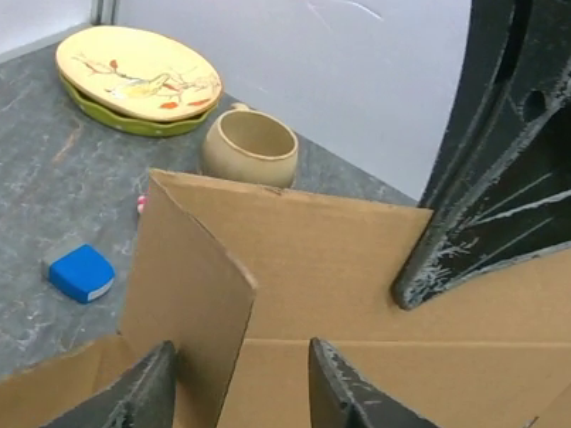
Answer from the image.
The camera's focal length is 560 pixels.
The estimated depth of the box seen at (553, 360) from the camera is 280 millimeters.
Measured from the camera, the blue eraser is 465 millimeters away.
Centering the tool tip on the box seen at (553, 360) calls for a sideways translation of 157 millimeters to the right.
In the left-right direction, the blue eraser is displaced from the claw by 138 millimeters to the left.
